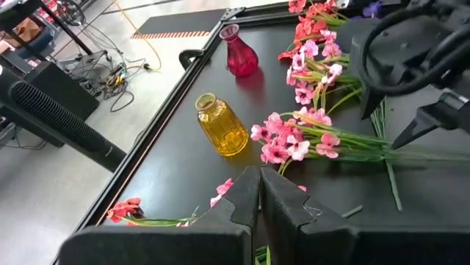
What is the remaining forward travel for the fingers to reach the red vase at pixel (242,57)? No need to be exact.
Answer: 42 cm
